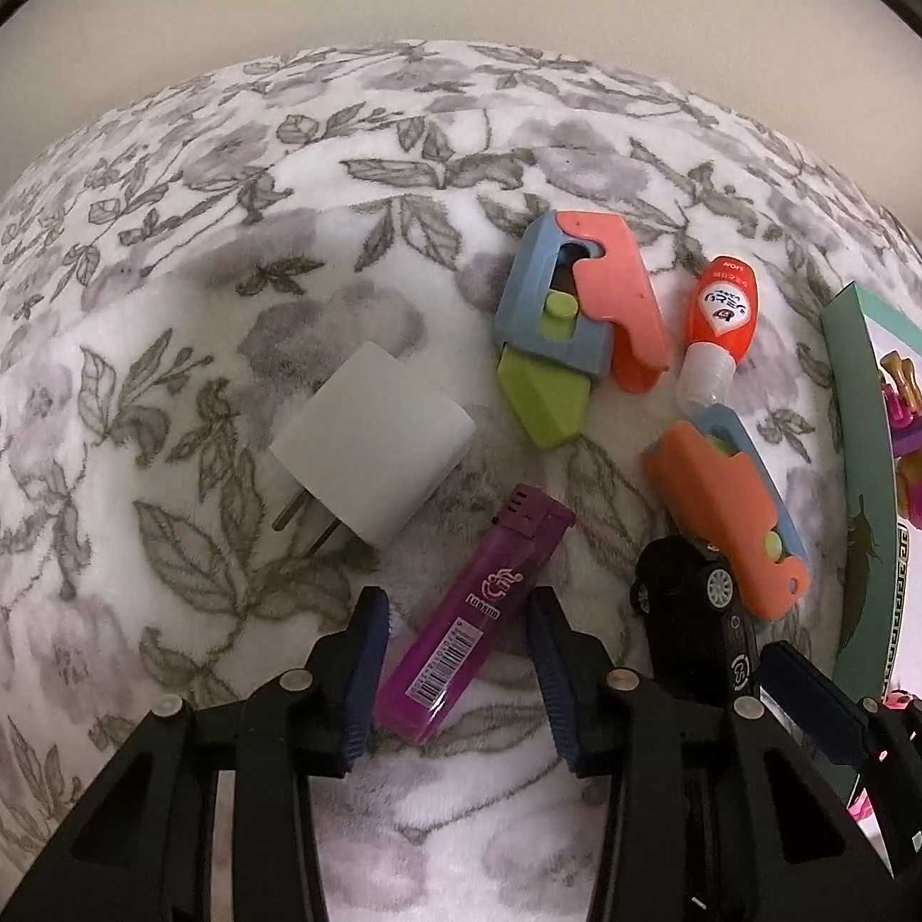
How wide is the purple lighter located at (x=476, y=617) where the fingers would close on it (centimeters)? Around 2 centimeters, I'd say.
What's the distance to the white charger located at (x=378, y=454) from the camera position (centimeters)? 11 centimeters or so.
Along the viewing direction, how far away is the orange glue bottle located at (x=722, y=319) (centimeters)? 13 centimeters.
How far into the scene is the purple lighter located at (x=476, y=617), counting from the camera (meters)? Around 0.12 meters.
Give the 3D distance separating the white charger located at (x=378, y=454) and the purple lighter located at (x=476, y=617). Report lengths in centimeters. ~5 centimeters
